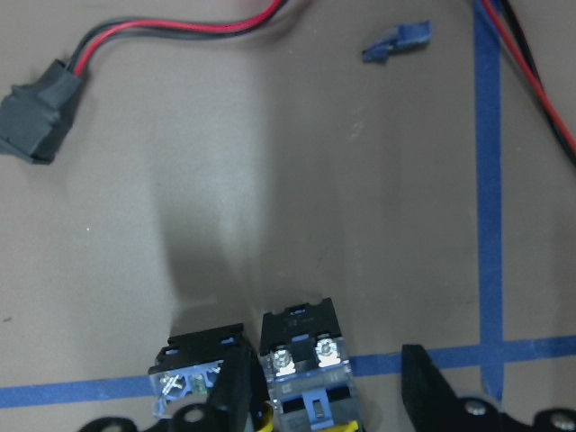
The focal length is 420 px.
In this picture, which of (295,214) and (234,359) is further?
(295,214)

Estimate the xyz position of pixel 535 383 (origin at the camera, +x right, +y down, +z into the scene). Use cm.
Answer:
(10.9, 7.4, 18.5)

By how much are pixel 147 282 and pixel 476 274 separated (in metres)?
0.14

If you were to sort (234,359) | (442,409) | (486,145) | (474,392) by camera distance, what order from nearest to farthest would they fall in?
(442,409) → (234,359) → (486,145) → (474,392)

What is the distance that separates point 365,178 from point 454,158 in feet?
0.12

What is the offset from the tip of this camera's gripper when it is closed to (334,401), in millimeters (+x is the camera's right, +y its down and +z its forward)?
(3, 7, -14)

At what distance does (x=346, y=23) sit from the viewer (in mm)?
155

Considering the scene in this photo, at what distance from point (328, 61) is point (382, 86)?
23 millimetres

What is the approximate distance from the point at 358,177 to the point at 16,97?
12.6 centimetres

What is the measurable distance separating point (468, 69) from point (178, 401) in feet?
0.53

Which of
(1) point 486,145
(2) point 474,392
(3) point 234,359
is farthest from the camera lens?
(2) point 474,392

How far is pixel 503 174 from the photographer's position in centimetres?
16.7

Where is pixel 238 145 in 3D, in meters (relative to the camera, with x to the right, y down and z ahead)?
(-0.020, -0.028, 0.162)

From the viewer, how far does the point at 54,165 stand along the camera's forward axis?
0.16m

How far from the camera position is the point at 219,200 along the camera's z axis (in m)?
0.17

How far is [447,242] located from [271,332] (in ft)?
0.26

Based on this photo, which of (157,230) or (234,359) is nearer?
(234,359)

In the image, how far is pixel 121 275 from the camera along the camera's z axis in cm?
17.1

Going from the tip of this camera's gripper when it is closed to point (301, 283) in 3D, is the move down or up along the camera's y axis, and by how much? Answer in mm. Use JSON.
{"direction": "up", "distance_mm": 30}

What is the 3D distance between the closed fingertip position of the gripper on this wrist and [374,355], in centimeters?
3.2

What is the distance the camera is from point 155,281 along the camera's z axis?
0.17 m

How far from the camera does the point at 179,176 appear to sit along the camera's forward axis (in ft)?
0.54

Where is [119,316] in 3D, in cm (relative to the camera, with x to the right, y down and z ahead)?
(-7.2, 4.1, 17.4)

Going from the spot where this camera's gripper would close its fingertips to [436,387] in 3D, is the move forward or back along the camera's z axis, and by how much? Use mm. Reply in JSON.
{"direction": "back", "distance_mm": 38}

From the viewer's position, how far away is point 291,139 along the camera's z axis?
6.38 inches

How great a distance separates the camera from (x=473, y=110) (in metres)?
0.16

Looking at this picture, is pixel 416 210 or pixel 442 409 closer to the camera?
pixel 442 409
